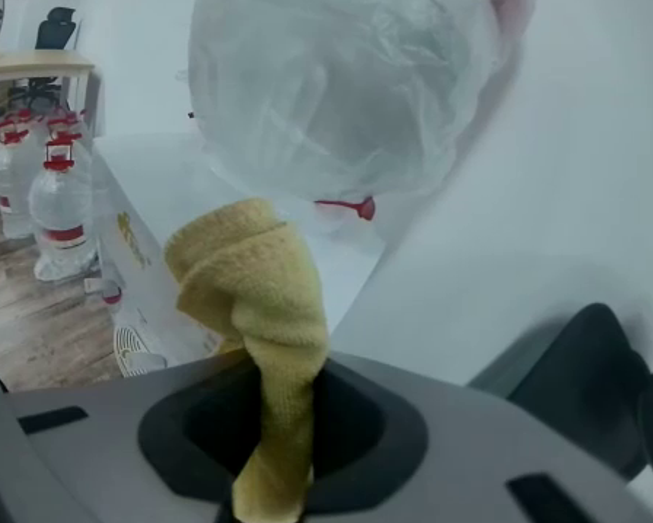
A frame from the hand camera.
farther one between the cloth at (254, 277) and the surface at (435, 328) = surface at (435, 328)
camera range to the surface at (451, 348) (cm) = 34.8
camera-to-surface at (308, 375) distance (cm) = 8.8
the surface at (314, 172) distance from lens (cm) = 14.3
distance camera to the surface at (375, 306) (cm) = 37.1
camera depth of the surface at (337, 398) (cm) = 8.1
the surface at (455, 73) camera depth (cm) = 8.8
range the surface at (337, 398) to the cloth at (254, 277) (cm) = 5.7
